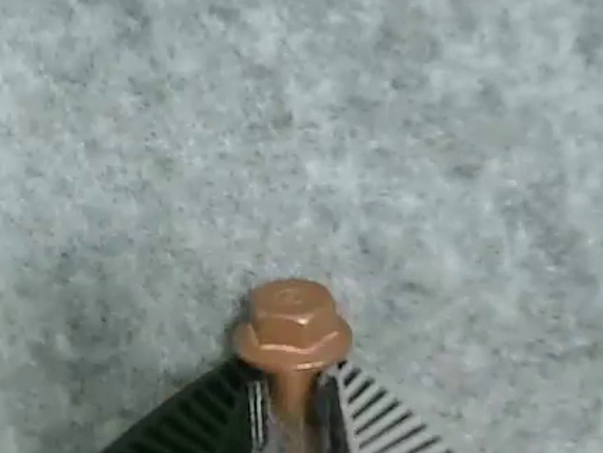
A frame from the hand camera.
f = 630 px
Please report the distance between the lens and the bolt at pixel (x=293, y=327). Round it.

10 cm

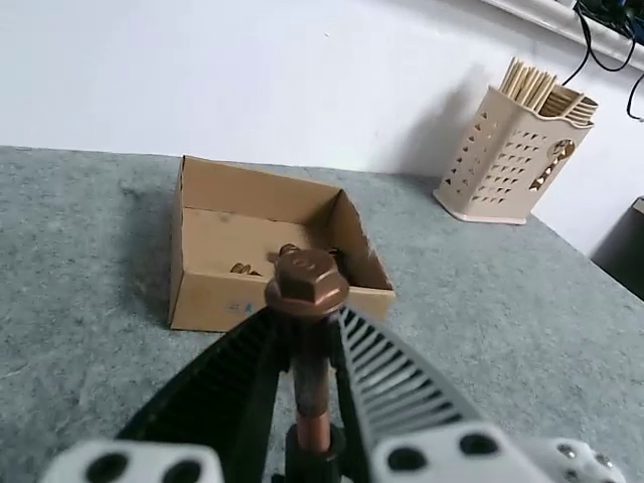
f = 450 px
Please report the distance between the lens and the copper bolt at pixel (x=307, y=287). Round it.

10 cm

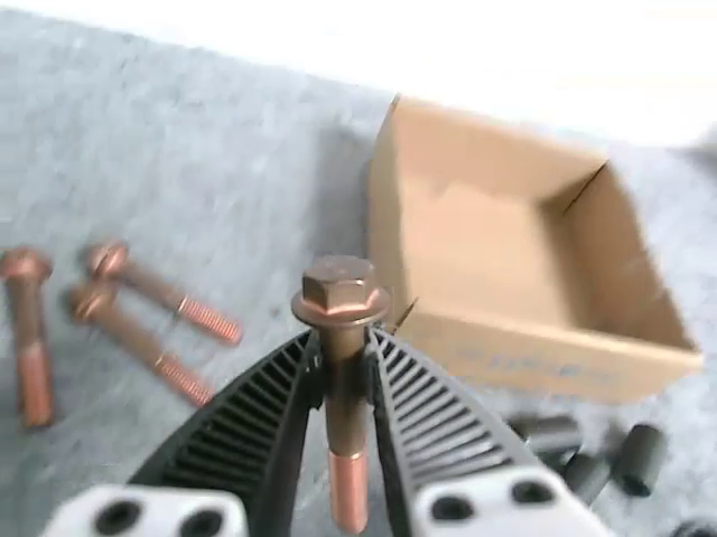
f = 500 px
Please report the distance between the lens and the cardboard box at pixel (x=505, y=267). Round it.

32 cm

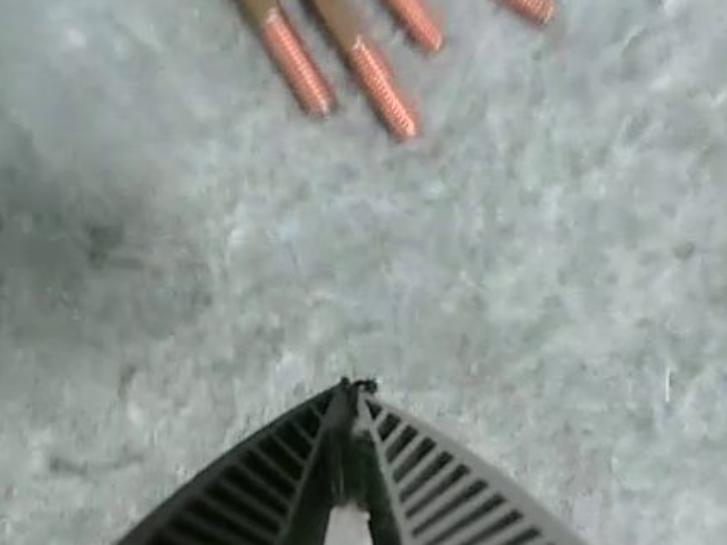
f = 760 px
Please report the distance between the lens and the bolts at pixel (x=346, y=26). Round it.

21 cm

